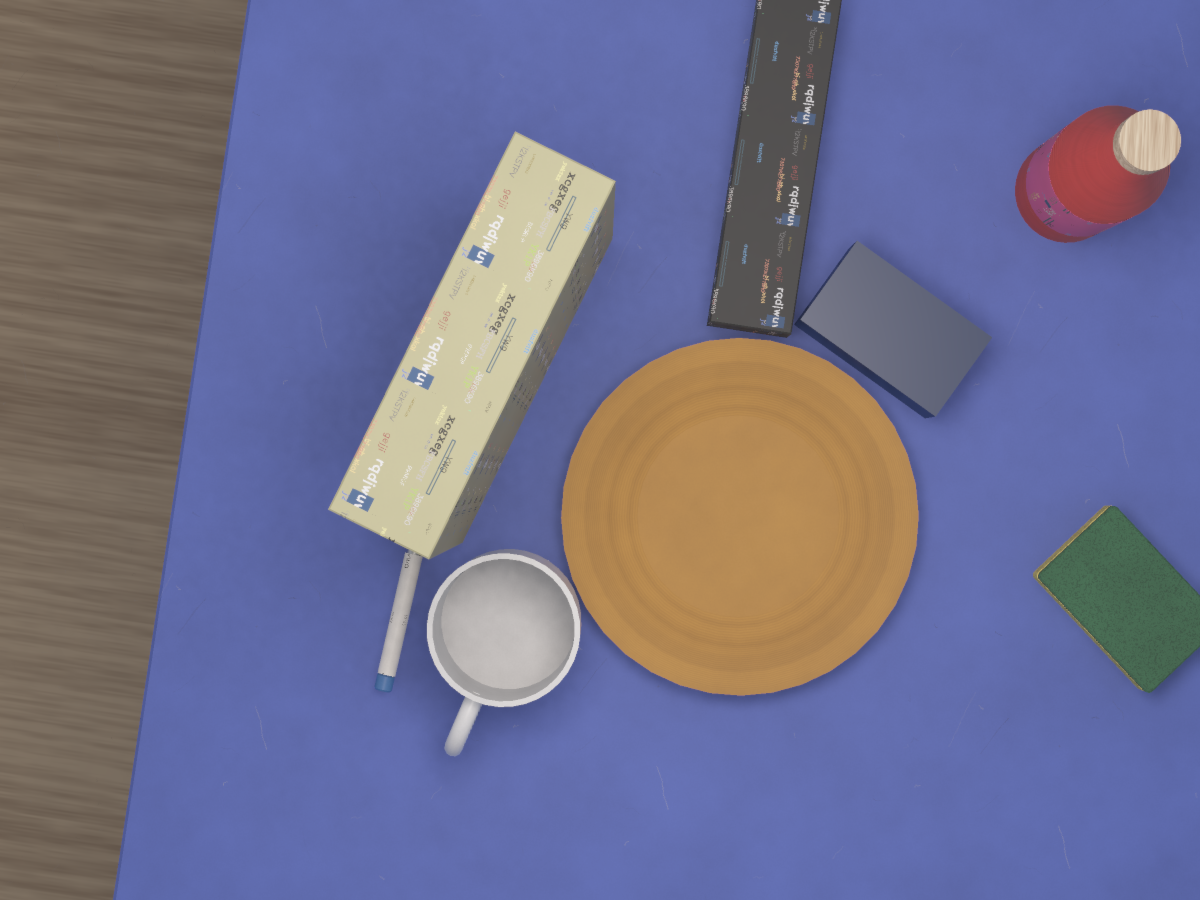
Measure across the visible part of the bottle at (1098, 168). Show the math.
True span: about 5.8 cm
Endpoints: (1071, 123), (1128, 218)
Span in the image = sqrt((1128 - 1071)^2 + (218 - 123)^2) = 111 px
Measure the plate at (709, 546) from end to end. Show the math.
True span: about 20.1 cm
Endpoints: (614, 642), (865, 390)
Span in the image = sqrt((865 - 614)^2 + (642 - 390)^2) = 356 px
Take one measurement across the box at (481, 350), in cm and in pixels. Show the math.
True span: about 19.4 cm
Endpoints: (389, 538), (575, 161)
Span in the image = sqrt((575 - 389)^2 + (538 - 161)^2) = 420 px
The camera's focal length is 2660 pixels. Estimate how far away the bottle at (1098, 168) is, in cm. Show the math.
Distance from the camera = focal length * true span / span in the image = 2660 * 5.8 / 111 = 139.0 cm
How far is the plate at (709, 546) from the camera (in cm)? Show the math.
Distance from the camera = focal length * true span / span in the image = 2660 * 20.1 / 356 = 150.2 cm
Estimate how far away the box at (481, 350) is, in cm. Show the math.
Distance from the camera = focal length * true span / span in the image = 2660 * 19.4 / 420 = 122.9 cm
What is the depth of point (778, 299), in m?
1.488
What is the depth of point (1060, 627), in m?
1.526
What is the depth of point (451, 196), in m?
1.529
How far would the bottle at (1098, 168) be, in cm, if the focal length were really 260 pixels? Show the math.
Distance from the camera = focal length * true span / span in the image = 260 * 5.8 / 111 = 13.6 cm
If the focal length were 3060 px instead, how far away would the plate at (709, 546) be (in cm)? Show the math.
Distance from the camera = focal length * true span / span in the image = 3060 * 20.1 / 356 = 172.8 cm
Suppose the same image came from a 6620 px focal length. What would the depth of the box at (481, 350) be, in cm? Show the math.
Distance from the camera = focal length * true span / span in the image = 6620 * 19.4 / 420 = 305.8 cm
